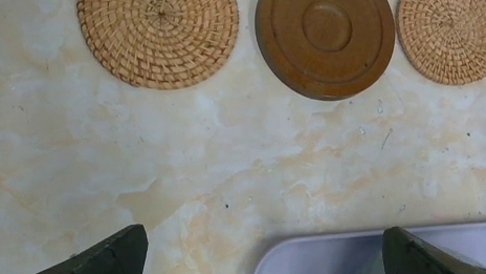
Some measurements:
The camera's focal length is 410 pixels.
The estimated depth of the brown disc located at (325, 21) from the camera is 30 cm.
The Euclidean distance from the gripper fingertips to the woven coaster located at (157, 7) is 20 cm.
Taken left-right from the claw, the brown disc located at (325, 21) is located 4 cm right.
